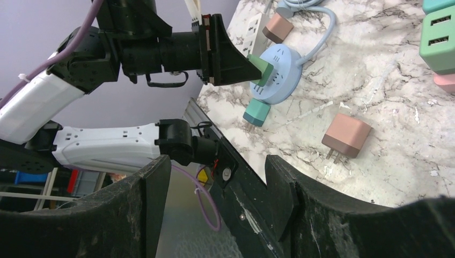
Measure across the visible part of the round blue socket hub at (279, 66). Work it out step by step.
True size ≈ 10.3 cm
Opposite edges: (266, 103), (287, 47)
Size in the image = √((287 − 266)² + (103 − 47)²) = 60 px
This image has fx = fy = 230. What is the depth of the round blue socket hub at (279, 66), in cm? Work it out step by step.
Distance = focal length × true size / size in the image = 230 × 10.3 / 60 = 39.5 cm
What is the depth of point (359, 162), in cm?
28.6
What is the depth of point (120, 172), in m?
0.781
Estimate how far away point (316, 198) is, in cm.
7.6
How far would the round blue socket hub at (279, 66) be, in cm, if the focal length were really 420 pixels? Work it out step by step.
Distance = focal length × true size / size in the image = 420 × 10.3 / 60 = 72.1 cm
